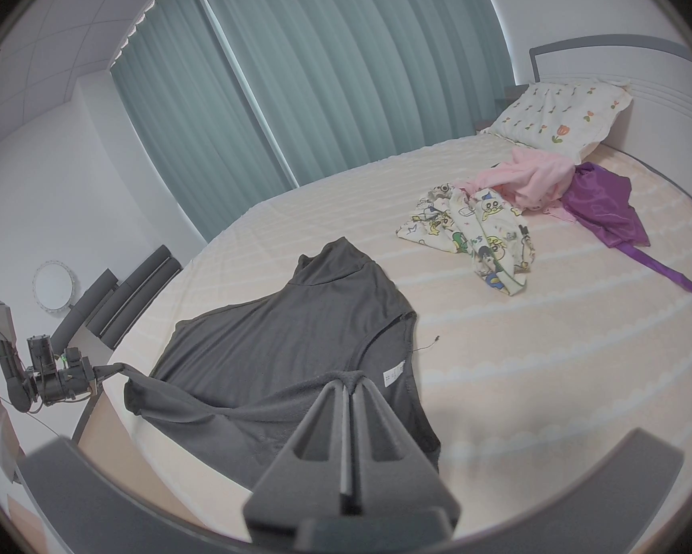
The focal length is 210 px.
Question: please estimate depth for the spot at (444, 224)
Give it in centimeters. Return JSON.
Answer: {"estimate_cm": 35.5}

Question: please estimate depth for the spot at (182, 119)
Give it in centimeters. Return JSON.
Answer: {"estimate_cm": 130.6}

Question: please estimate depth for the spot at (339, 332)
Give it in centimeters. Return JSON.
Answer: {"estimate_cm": 28.8}

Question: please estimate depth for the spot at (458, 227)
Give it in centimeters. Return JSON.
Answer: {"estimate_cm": 30.6}

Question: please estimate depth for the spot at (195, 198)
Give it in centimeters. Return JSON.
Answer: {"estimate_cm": 189.7}

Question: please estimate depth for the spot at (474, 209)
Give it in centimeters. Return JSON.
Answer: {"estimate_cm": 30.5}

